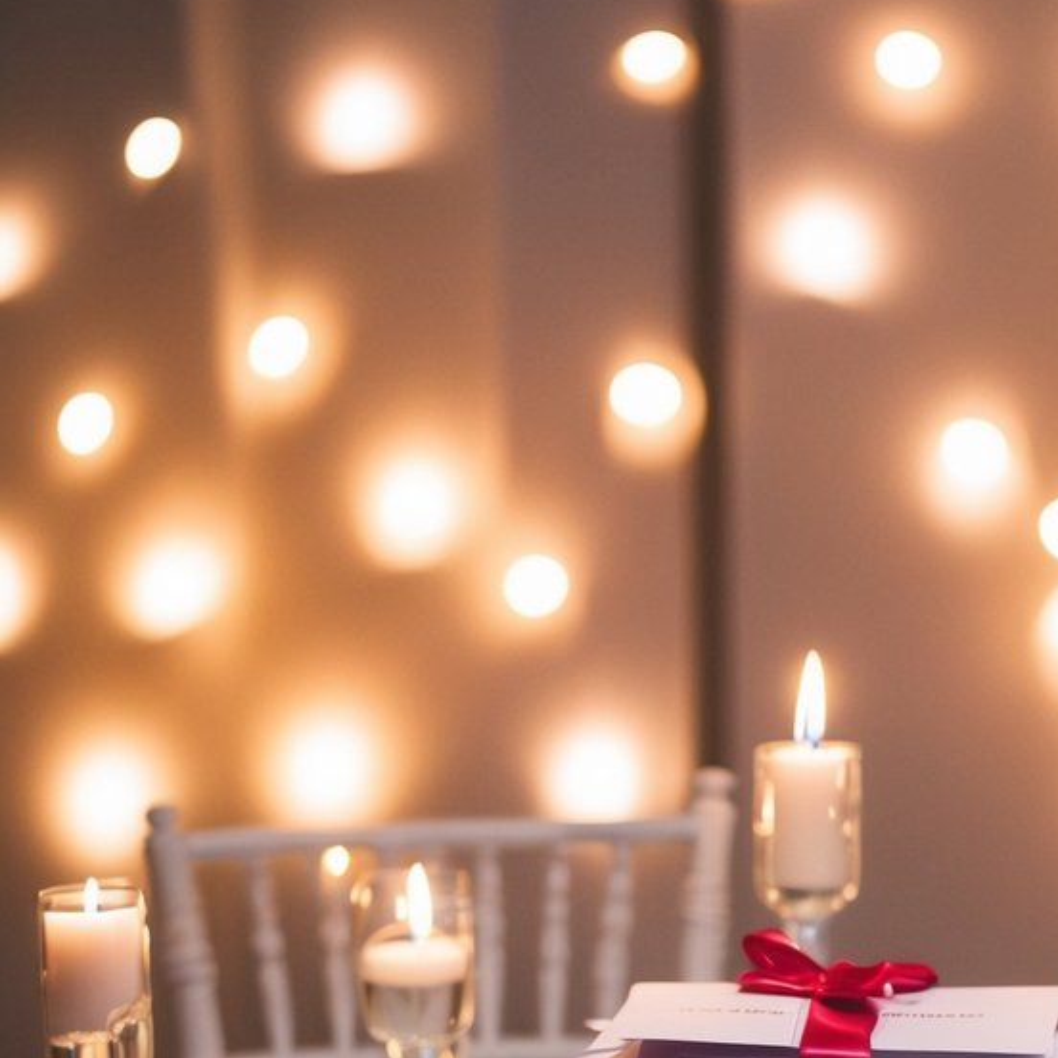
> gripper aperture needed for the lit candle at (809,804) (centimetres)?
Around 4.9 cm, I'd say.
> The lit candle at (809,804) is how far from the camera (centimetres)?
Roughly 178.2 cm from the viewpoint.
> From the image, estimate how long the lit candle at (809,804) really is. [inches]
Roughly 4.7 in.
